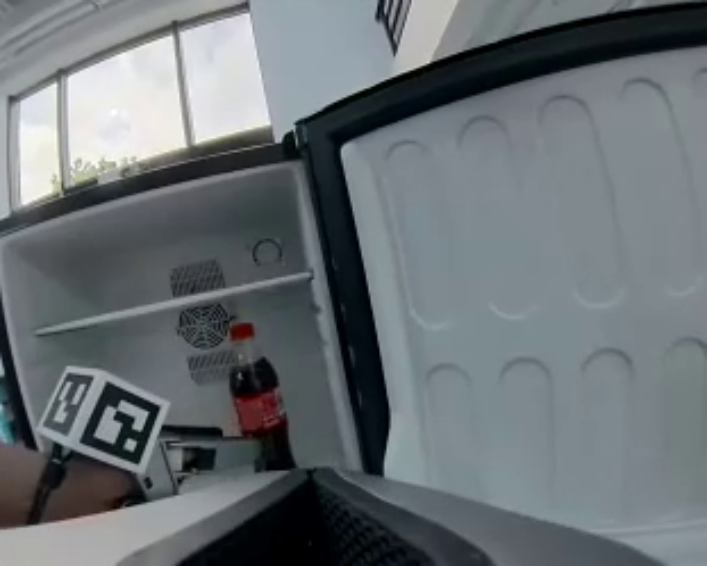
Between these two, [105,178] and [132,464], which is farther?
[105,178]

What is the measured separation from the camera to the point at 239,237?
52.6cm

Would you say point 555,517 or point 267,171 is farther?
point 267,171

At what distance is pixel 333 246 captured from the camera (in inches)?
11.28

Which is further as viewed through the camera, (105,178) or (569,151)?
(105,178)

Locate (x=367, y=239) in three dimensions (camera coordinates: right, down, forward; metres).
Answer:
(0.011, -0.035, 0.275)

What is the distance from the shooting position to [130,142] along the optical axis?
10.633 ft

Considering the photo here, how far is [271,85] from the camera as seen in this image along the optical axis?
313.7 centimetres

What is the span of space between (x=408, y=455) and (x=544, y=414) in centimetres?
11.3

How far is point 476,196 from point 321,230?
13.0 cm

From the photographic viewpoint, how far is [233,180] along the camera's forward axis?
1.089 feet

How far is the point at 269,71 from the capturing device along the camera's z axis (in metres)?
3.135

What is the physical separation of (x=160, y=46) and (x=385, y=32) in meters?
2.584

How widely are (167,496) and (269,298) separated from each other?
340 mm

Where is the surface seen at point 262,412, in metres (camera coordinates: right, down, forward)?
(-0.105, 0.153, 0.377)

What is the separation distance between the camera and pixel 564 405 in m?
0.228

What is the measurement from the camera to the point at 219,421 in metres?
0.516

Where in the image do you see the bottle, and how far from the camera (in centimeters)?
(255, 398), 37.7 centimeters
